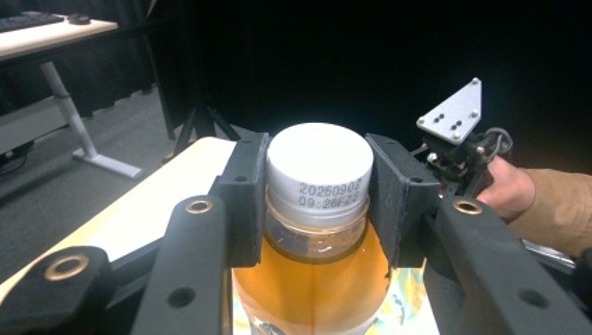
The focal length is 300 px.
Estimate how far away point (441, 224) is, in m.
0.070
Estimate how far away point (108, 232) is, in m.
0.434
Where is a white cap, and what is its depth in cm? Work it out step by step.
Position in the image: (319, 155)
Opposite edges: (267, 172), (368, 179)
Span in pixels = √((368 − 267)² + (179 − 172)²) = 101 px
Actual span ≈ 3.0 cm
Distance from the camera = focal length × actual span ÷ span in pixels = 300 × 3.0 ÷ 101 = 8.9 cm
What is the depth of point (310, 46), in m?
1.204
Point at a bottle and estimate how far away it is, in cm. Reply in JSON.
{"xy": [313, 289], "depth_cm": 9.3}
